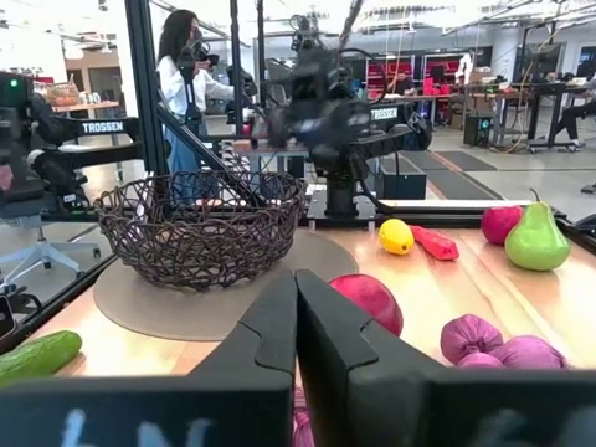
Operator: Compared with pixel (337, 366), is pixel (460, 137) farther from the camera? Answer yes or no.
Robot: Yes.
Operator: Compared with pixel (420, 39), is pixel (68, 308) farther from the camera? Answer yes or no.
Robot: No.
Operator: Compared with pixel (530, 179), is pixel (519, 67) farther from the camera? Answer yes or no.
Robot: Yes.
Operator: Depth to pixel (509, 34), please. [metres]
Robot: 5.61 m.
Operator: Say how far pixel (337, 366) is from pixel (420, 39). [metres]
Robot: 6.21 m.
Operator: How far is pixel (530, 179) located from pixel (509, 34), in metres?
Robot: 2.29 m.
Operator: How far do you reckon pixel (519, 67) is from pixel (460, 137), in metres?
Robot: 1.16 m.
